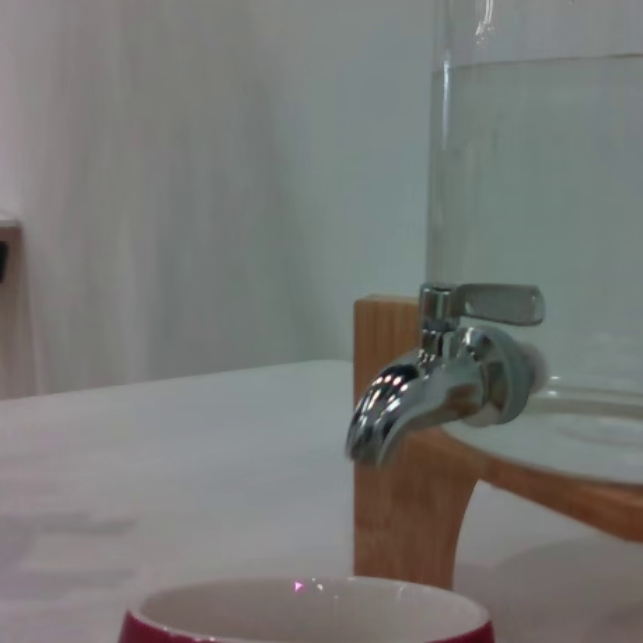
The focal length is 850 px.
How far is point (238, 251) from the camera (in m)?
1.010
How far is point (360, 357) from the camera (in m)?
0.362
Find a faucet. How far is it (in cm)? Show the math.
Location: (474, 376)
Endpoints: (378, 374), (545, 374)
Apparent size = 545 - 378 = 167 px
Real size ≈ 5.5 cm
Depth = focal length · real size / apparent size = 850 · 5.5 / 167 = 28.0 cm
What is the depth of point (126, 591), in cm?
39.8
